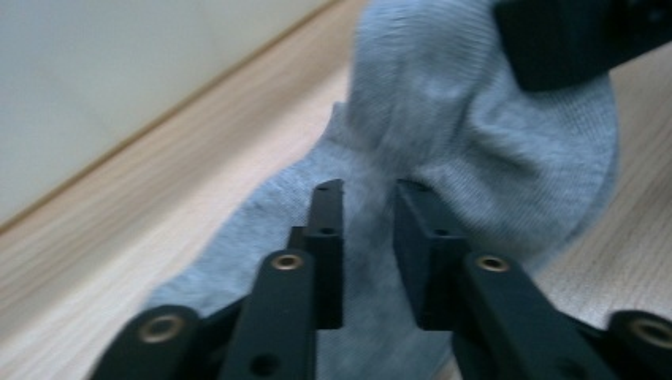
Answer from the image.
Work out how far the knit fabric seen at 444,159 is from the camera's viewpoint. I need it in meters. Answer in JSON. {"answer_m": 0.081}
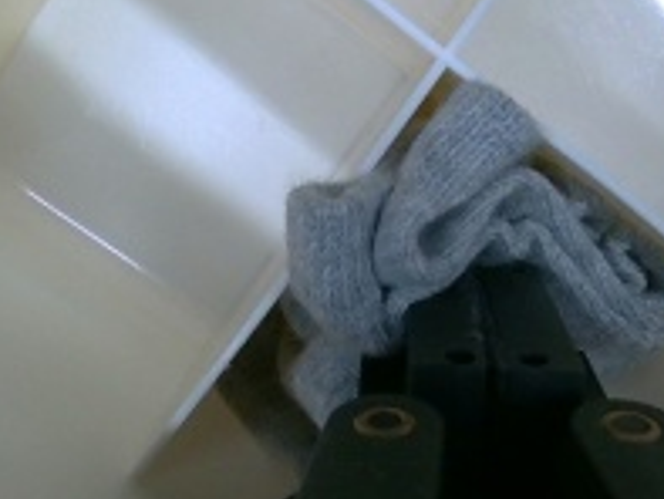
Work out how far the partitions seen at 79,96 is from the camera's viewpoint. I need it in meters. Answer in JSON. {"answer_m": 0.131}
